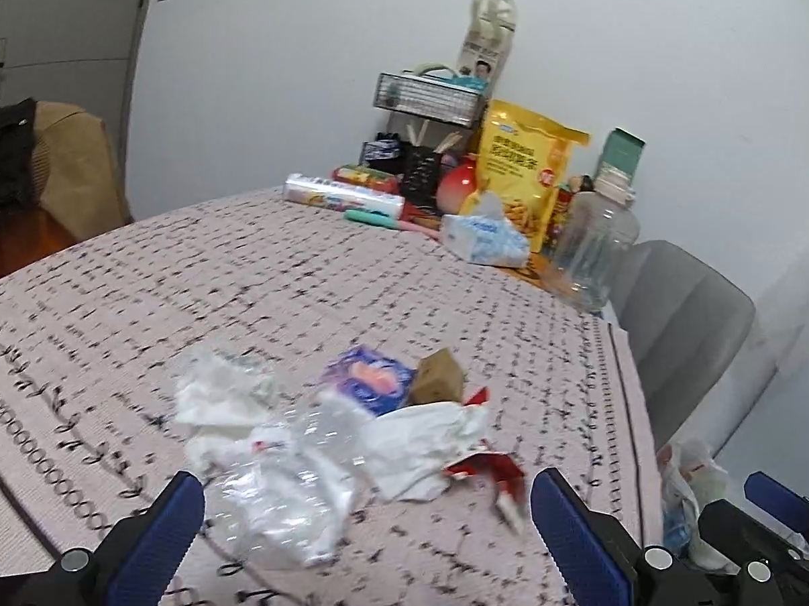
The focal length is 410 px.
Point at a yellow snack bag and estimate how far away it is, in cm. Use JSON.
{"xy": [526, 163], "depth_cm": 69.1}
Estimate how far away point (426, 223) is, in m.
0.700
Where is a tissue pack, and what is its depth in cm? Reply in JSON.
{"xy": [482, 237], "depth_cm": 59.1}
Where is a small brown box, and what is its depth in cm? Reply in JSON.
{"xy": [438, 378], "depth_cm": 28.7}
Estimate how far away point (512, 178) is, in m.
0.708
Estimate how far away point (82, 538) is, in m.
0.162
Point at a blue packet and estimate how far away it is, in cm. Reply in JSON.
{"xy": [369, 380], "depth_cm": 29.8}
